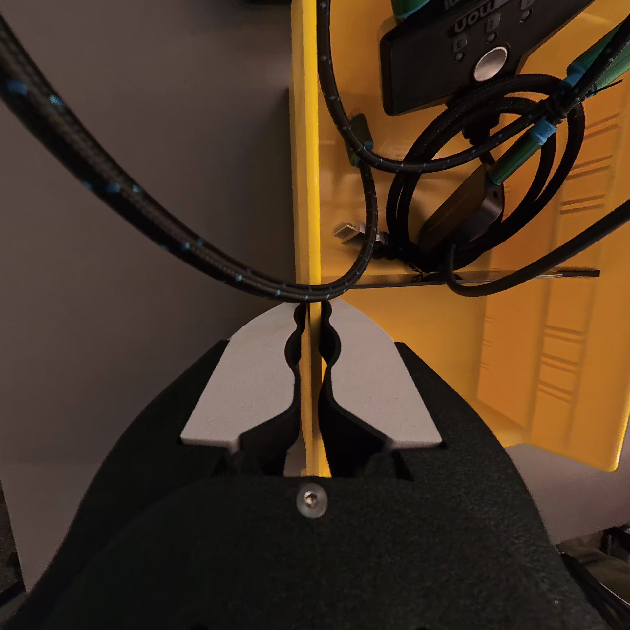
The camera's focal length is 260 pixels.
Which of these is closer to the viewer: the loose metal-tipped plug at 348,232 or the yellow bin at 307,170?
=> When the loose metal-tipped plug at 348,232 and the yellow bin at 307,170 are compared by distance to the camera, the closer is the yellow bin.
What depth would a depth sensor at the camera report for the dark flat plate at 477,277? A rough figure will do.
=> The z-distance from the camera to the dark flat plate at 477,277 is 224 mm.
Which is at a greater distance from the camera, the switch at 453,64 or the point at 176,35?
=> Between the switch at 453,64 and the point at 176,35, the greater distance from the camera belongs to the point at 176,35.
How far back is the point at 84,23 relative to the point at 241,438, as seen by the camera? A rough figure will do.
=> Along the optical axis, the point at 84,23 lies beyond the point at 241,438 by 87 mm.
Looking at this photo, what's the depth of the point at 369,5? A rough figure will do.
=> From the lens, the point at 369,5 is about 134 mm away.
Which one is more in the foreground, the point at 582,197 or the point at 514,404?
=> Of the point at 582,197 and the point at 514,404, the one in front from the camera's view is the point at 582,197.
